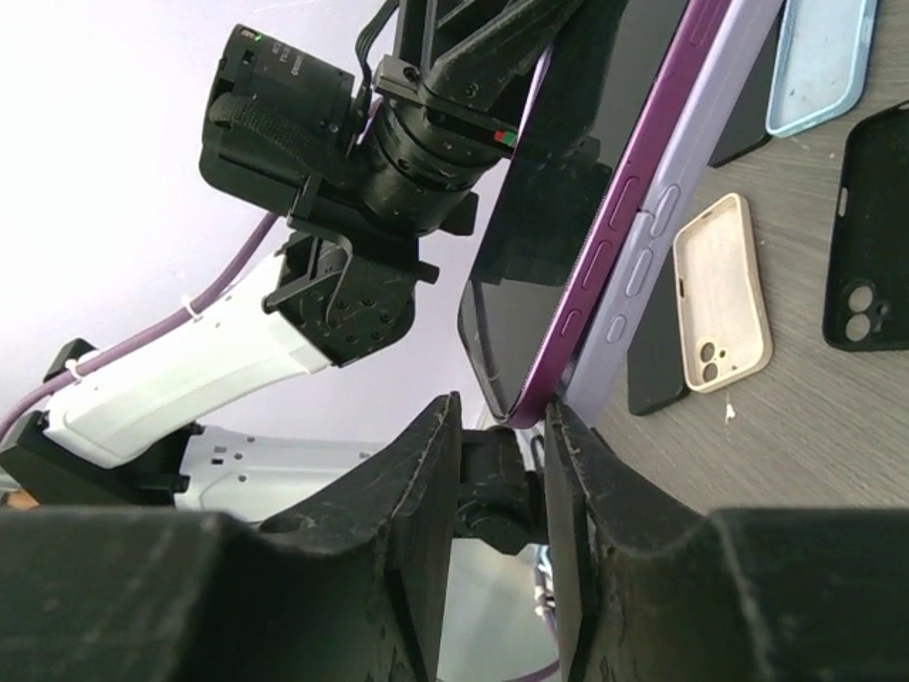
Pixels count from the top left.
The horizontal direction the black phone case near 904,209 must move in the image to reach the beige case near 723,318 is left.
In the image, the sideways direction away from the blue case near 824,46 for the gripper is left.
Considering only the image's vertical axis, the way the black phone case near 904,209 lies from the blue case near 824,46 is down.
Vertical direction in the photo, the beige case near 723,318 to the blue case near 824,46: up.
